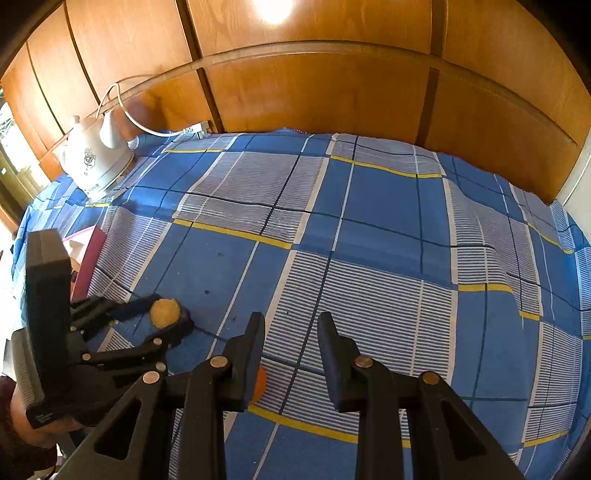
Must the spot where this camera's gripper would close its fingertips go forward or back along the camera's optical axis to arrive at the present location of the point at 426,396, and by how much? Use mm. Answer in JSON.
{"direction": "back", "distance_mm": 73}

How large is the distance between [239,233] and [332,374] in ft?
0.644

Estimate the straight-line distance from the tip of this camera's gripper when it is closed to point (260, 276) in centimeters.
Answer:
9.5

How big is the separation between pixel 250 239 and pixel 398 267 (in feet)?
0.508

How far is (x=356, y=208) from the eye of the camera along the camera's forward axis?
0.806ft

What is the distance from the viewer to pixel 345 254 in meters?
0.218

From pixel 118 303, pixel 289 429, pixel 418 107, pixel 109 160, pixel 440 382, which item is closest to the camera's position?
pixel 440 382

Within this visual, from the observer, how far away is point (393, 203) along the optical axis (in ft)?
0.801

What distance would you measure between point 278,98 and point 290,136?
0.076 m

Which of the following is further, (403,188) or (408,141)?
(408,141)

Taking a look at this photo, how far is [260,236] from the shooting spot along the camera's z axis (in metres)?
0.240

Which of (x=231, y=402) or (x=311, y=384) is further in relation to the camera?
(x=311, y=384)

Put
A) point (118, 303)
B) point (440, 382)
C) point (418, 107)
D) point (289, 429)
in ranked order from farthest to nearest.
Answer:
point (418, 107) > point (118, 303) > point (289, 429) > point (440, 382)

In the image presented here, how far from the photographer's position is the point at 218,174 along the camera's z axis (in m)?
0.307

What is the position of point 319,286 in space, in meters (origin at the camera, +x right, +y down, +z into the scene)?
(0.026, 0.026, 0.205)

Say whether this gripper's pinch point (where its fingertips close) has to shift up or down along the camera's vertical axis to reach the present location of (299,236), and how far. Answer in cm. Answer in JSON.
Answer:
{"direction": "up", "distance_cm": 5.9}

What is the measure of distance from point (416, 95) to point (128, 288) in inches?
19.01

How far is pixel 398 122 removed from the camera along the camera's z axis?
29.2 cm

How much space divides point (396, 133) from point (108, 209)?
0.511 meters

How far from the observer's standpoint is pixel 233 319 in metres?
0.197

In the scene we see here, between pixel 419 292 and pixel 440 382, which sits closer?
pixel 440 382

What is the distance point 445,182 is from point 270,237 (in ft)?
0.784

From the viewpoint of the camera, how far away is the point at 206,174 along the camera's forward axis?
311 millimetres

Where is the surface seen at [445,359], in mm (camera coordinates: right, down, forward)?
(136, 89, 151)

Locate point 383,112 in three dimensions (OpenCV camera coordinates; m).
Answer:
(0.148, -0.234, 0.286)

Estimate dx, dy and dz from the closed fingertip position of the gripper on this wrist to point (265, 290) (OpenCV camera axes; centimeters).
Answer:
(-2.5, -0.7, 8.0)

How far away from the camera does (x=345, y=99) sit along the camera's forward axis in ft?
0.949
